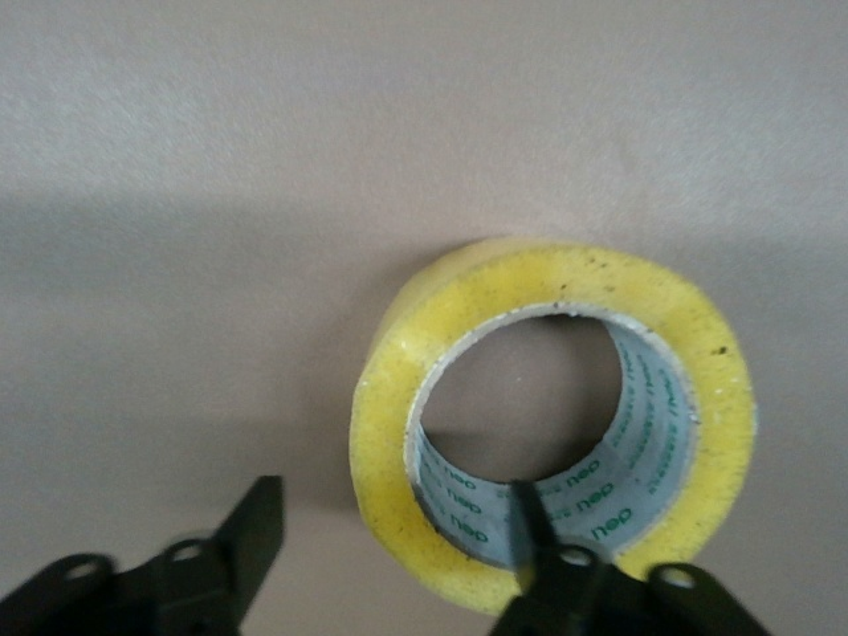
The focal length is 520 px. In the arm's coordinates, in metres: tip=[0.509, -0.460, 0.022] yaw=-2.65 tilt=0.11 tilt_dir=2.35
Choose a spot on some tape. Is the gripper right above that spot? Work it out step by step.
Tape: at (557, 285)
Going straight down, the gripper lands at: (395, 517)
Gap right in the image ≈ 0.042 m
Gap up in the image ≈ 0.077 m
Image right, in the arm's axes = (cos(yaw), sin(yaw)) = (cos(-2.65), sin(-2.65)) = (-0.882, -0.472)
Image up, in the arm's axes = (-sin(yaw), cos(yaw)) = (0.472, -0.882)
Move = gap right × image right + gap up × image up = 0.042 × (-0.882, -0.472) + 0.077 × (0.472, -0.882) = (-0.001, -0.088) m
Goal = tip + move = (0.509, -0.460) + (-0.001, -0.088) = (0.508, -0.548) m
Distance to move = √((-0.001)² + (-0.088)²) = 0.088 m
Lined up (within 0.02 m)? 0.088 ≥ 0.02, so no
